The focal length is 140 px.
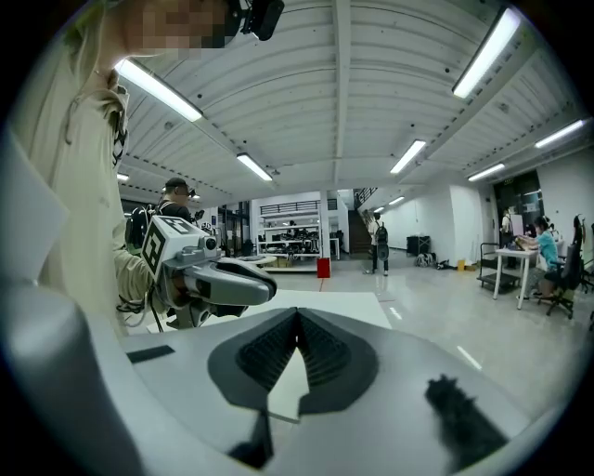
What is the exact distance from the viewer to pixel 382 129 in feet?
6.226

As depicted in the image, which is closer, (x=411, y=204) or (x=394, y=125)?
(x=394, y=125)

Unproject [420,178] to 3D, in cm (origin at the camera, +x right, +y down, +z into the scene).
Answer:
(403.5, -189.6, 350.8)

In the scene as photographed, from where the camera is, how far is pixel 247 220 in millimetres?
4917

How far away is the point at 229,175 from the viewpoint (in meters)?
3.366

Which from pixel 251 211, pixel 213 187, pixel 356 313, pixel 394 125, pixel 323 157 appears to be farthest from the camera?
pixel 251 211

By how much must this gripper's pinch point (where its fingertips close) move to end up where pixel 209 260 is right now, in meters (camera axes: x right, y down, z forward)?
(-0.129, -0.016, 0.088)

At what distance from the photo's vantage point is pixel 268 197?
14.735 feet

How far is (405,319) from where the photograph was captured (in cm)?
149.0

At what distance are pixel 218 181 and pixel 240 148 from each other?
1728 mm

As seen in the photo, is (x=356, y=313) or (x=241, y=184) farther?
(x=241, y=184)

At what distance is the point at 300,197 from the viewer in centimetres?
483.8

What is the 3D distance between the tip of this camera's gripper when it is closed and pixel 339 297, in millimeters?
670

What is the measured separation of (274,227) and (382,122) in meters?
3.927

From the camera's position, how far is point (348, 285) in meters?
2.991

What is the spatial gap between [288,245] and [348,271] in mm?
2015

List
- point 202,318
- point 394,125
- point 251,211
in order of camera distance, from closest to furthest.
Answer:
point 202,318, point 394,125, point 251,211

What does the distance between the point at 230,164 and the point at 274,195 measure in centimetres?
179.7

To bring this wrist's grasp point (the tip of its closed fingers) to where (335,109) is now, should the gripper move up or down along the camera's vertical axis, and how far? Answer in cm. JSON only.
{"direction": "up", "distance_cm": 193.1}

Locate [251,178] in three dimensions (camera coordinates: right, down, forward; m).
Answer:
(-1.301, -1.662, 3.745)

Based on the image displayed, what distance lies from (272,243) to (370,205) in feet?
12.992

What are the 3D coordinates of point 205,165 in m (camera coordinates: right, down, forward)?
(-2.167, -1.677, 2.757)

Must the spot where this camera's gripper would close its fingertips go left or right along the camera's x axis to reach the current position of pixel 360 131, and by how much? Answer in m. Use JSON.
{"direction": "right", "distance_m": 1.132}

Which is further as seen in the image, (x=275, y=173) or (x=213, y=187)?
(x=213, y=187)

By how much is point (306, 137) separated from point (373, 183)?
2787mm

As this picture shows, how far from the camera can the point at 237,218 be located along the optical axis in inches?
192.33

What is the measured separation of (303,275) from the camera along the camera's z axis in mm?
3911
